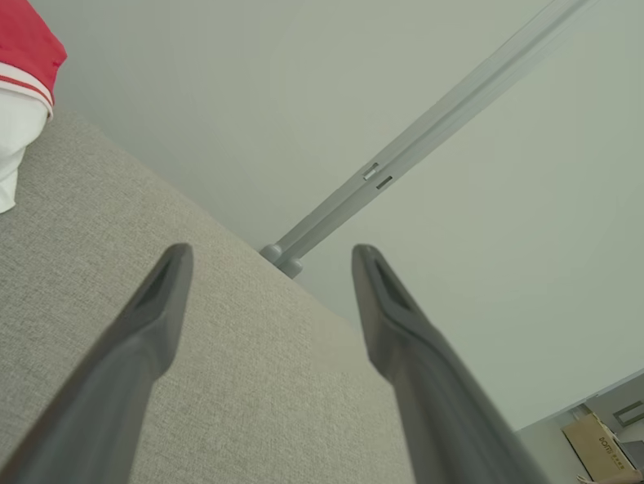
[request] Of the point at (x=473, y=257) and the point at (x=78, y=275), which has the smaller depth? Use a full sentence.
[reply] Checking the point at (x=473, y=257) against the point at (x=78, y=275), the one with less depth is the point at (x=78, y=275).
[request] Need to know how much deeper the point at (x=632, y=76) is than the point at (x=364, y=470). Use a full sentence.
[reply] Compared with the point at (x=364, y=470), the point at (x=632, y=76) is farther from the lens by 31 cm.
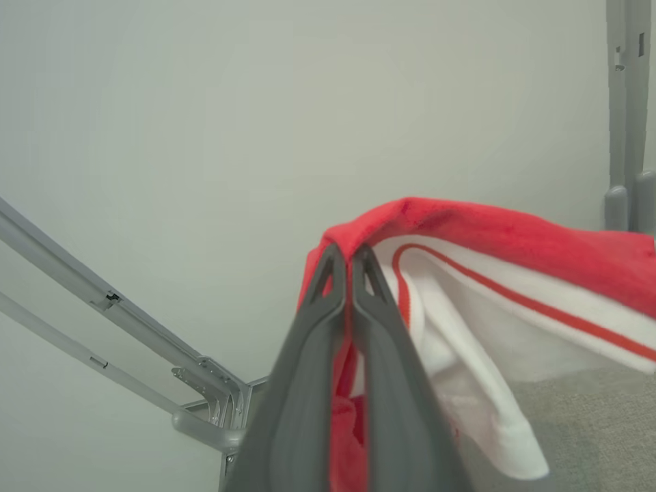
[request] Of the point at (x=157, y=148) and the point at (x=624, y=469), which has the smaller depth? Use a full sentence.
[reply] Checking the point at (x=157, y=148) against the point at (x=624, y=469), the one with less depth is the point at (x=624, y=469).
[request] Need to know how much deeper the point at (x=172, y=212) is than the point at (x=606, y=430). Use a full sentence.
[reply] Compared with the point at (x=606, y=430), the point at (x=172, y=212) is farther from the lens by 20 cm.
